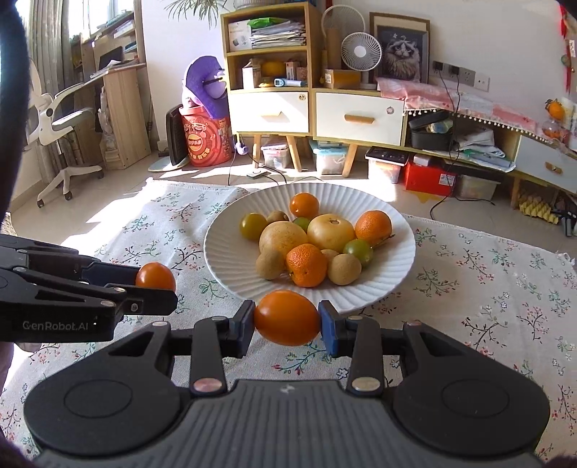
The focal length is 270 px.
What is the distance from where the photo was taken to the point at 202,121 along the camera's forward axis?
4.020 feet

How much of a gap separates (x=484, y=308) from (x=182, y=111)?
146.4 cm

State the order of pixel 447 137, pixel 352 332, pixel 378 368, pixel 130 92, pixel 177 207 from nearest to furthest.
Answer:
1. pixel 378 368
2. pixel 352 332
3. pixel 177 207
4. pixel 447 137
5. pixel 130 92

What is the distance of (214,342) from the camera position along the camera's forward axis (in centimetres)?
7.7

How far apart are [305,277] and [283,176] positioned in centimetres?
103.8

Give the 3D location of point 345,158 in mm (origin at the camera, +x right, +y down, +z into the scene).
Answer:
(267, -386, 1144)

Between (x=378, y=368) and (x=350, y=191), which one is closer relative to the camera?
(x=378, y=368)

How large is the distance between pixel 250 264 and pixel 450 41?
53.60 inches

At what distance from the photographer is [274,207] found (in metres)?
0.33

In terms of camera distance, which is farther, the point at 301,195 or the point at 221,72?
the point at 221,72

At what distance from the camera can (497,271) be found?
0.820 feet

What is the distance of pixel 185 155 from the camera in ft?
4.55

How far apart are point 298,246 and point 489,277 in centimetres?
23.0

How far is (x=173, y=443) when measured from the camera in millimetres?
36

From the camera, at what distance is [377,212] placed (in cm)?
25.0

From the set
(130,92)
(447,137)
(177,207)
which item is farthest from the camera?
(130,92)

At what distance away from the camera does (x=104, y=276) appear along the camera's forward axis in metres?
0.16

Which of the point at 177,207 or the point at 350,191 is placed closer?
the point at 350,191

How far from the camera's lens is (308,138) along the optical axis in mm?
1194

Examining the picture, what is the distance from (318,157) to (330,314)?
1.15m

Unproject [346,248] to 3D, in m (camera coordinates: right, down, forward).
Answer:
(0.056, 0.003, 0.244)

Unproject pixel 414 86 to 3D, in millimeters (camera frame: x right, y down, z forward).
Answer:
(519, -637, 855)

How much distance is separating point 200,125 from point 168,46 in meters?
0.66
